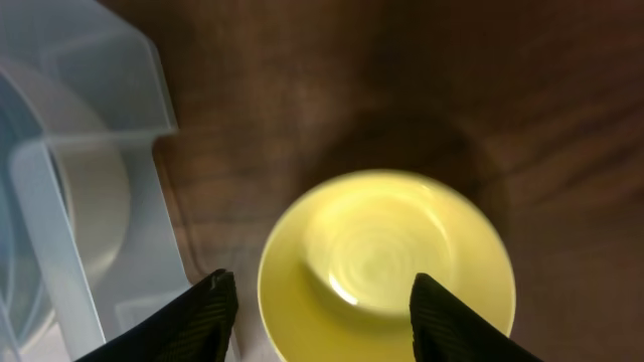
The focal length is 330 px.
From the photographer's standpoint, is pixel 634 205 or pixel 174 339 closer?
pixel 174 339

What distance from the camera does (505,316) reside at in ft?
0.49

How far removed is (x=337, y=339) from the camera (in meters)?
0.19

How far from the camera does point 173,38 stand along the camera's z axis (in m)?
0.20

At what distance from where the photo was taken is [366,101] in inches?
7.32

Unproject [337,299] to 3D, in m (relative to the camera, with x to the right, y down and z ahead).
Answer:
(0.012, 0.074, 0.203)

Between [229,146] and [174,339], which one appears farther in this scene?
[229,146]

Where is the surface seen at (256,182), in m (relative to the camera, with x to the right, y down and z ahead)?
(-0.039, 0.002, 0.201)

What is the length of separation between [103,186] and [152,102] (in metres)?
0.06

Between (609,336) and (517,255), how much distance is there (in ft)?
0.22

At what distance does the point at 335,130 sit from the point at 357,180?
3.9cm

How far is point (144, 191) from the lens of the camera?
8.18 inches

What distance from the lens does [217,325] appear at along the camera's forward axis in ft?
0.27

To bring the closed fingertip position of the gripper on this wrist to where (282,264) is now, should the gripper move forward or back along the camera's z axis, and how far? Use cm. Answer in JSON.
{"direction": "forward", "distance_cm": 8.7}

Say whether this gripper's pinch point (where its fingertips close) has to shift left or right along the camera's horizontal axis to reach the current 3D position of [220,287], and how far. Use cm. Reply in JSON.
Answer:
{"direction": "left", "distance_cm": 2.5}

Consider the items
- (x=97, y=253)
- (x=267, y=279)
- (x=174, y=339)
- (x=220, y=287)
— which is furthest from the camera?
(x=97, y=253)

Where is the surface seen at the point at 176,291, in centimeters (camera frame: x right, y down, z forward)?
(-9.5, 7.5, 21.7)

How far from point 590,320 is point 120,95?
0.31 m

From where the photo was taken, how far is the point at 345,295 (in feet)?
0.66

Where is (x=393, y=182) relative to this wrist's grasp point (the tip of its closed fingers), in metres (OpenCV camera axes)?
(0.040, -0.033, 0.080)

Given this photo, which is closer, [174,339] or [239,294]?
[174,339]

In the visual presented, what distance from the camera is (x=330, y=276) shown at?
20.2cm

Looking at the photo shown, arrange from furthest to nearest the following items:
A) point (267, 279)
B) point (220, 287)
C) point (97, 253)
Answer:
point (97, 253) → point (267, 279) → point (220, 287)

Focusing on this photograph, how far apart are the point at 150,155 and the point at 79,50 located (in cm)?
7.8

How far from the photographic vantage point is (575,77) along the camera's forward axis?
6.69 inches

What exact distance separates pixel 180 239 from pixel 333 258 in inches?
3.97

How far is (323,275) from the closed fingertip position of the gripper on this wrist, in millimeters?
110
